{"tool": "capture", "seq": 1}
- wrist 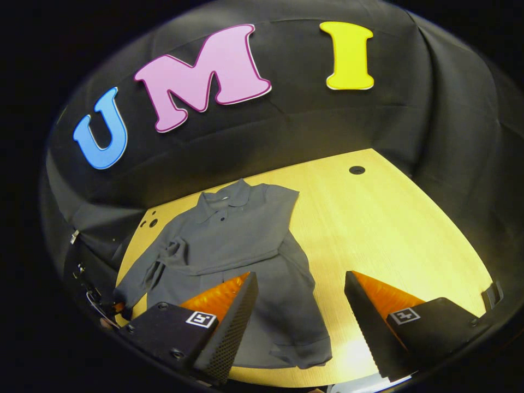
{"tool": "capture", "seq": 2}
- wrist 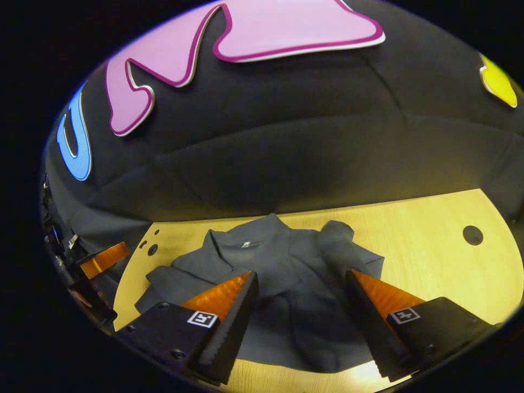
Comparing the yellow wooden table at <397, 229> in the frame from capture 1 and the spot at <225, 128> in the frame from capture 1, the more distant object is the spot at <225, 128> in the frame from capture 1.
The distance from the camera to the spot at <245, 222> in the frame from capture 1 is 474 millimeters.
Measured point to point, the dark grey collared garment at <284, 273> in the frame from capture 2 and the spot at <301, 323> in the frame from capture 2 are 103 millimeters apart.
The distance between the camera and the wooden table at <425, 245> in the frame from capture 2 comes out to 186 millimeters.
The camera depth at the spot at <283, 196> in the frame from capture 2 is 311 millimeters.
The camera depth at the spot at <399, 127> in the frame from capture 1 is 469 millimeters.
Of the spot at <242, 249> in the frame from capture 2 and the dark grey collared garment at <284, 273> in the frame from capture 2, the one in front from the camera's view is the dark grey collared garment at <284, 273> in the frame from capture 2.
